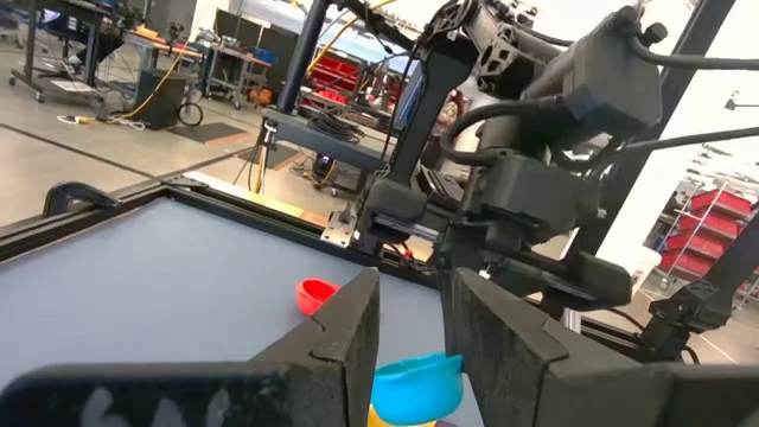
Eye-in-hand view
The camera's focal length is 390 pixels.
### How far does the hand need to go straight ahead to be even with the blue cup at pixel column 418, row 389?
The forward offset of the blue cup at pixel column 418, row 389 from the gripper's fingertips along the tool axis is 7.4 centimetres.

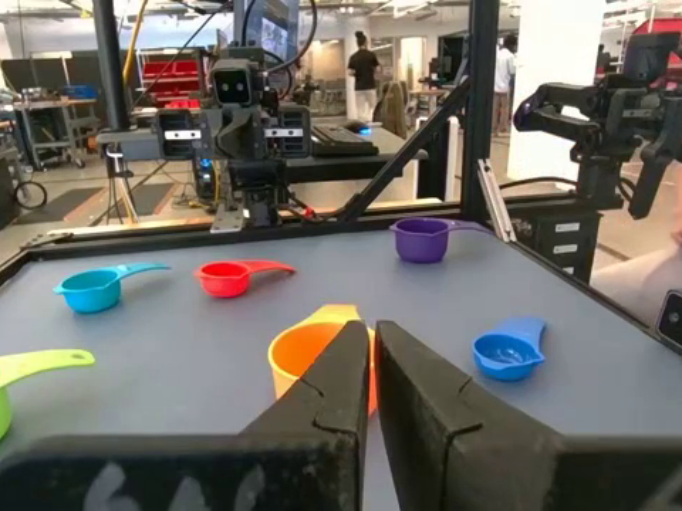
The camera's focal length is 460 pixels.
### How far does the hand need to go straight ahead to be even with the handle at pixel column 17, row 366?
The forward offset of the handle at pixel column 17, row 366 from the gripper's fingertips along the tool axis is 20.3 centimetres.

